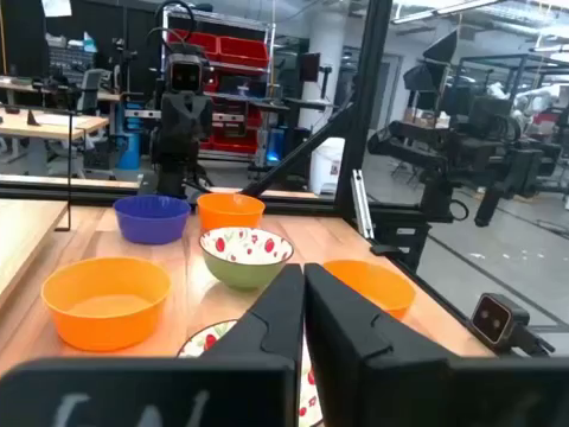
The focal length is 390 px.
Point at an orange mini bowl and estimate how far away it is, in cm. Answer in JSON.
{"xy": [104, 294], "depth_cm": 43.5}
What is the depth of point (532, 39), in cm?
348.4
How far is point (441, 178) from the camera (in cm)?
87.2
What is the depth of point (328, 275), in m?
0.095
